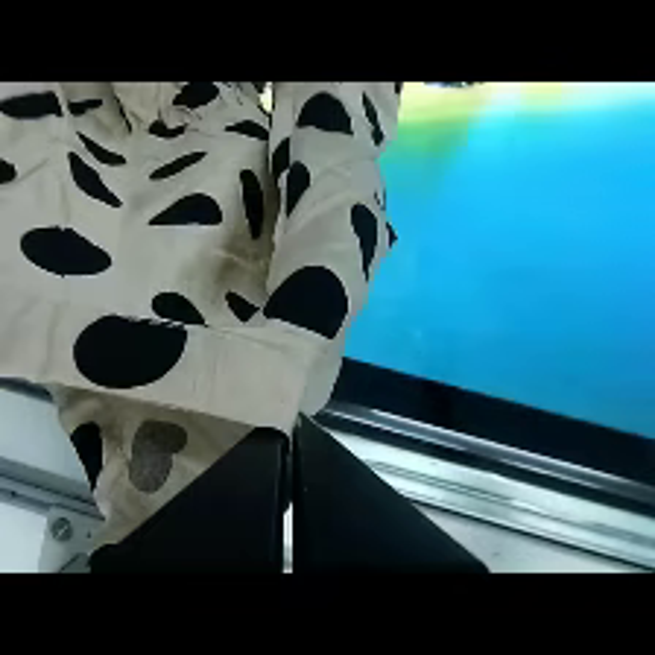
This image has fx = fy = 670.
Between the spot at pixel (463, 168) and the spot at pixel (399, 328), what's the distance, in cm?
12.7 cm
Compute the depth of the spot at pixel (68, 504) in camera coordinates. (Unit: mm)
592 mm
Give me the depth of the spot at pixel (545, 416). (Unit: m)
0.515 m
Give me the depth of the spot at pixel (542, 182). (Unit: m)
0.485 m
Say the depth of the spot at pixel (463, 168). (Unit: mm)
493 mm
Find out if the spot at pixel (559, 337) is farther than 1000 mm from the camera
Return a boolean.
False
